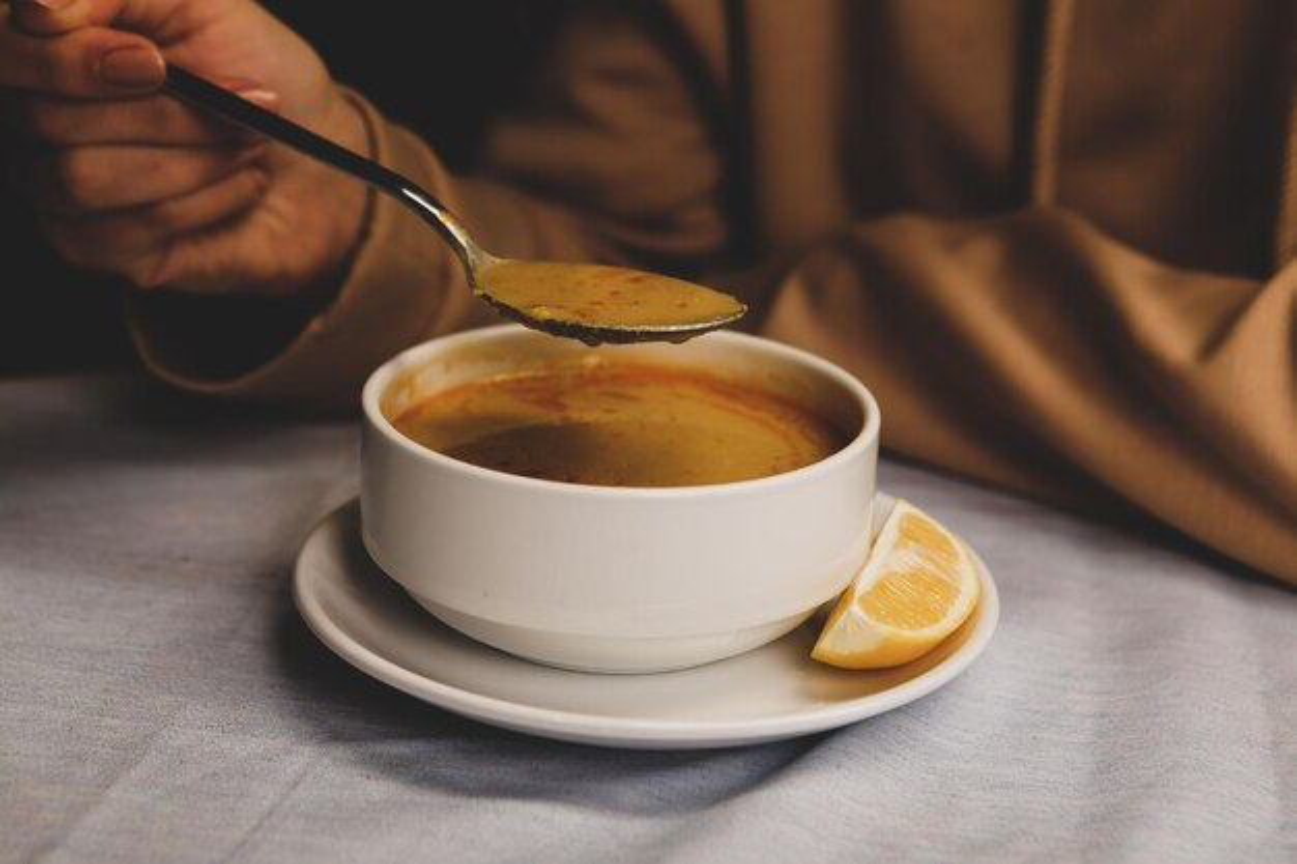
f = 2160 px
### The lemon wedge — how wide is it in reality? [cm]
2.4 centimetres

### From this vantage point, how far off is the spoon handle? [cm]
52.0 centimetres

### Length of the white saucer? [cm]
13.7 centimetres

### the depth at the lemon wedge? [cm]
47.4 centimetres

